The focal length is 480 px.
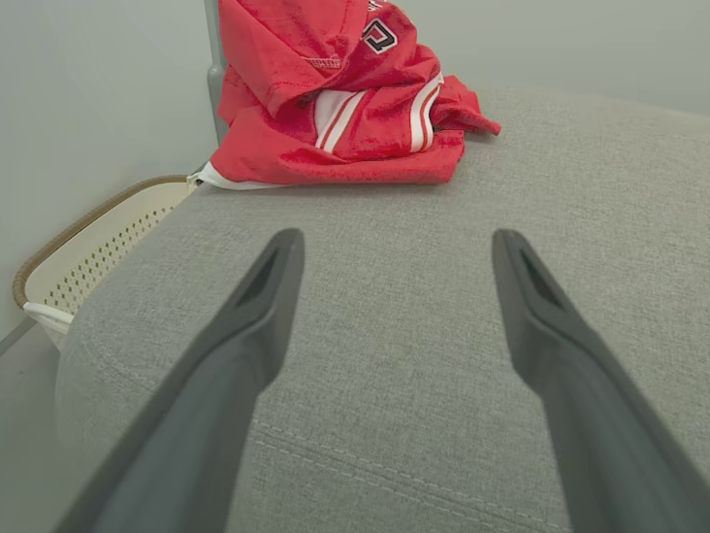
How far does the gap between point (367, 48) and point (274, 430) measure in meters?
0.29

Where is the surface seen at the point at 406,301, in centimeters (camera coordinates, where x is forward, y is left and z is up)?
(27.4, -3.0, -2.0)

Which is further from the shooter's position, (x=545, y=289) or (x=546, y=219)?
(x=546, y=219)

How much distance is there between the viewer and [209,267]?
296mm

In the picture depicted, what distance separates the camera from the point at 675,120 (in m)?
0.45

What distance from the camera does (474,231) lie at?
0.31m

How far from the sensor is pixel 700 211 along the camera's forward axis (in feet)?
1.06

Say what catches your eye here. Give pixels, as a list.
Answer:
- garment (338, 92)

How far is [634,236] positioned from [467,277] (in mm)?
123

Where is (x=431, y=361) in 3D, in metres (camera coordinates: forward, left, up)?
(0.252, -0.040, -0.049)

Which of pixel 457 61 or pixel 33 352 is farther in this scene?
pixel 457 61

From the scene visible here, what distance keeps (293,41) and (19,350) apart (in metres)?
0.53

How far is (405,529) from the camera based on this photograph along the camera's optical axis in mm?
221

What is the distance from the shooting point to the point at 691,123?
0.45 meters

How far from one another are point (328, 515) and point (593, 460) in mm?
196

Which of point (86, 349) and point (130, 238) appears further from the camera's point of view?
point (130, 238)

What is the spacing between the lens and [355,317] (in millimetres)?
269

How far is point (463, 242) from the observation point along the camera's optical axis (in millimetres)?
303
